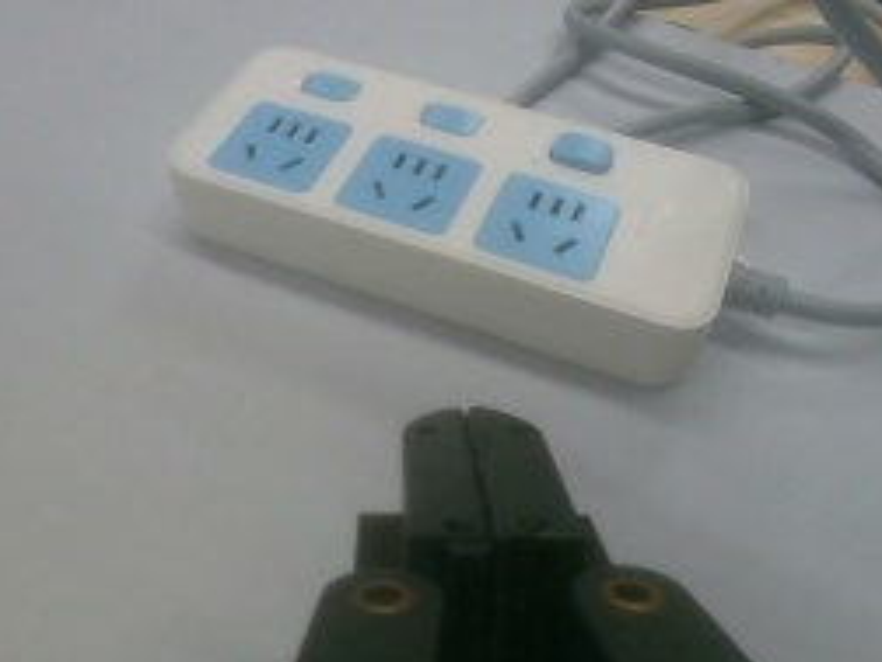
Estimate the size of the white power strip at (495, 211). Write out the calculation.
Real size ≈ 16.5 cm
Opposite edges: (199, 113), (724, 288)
Size in the image = sqrt((724 - 199)^2 + (288 - 113)^2) = 553 px
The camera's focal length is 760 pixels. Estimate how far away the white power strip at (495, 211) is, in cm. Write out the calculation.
Distance from the camera = focal length * real size / size in the image = 760 * 16.5 / 553 = 22.7 cm
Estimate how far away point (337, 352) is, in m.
0.225
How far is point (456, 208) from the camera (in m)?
0.215
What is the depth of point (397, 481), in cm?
20.1
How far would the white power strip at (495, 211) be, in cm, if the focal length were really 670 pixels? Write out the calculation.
Distance from the camera = focal length * real size / size in the image = 670 * 16.5 / 553 = 20.0 cm
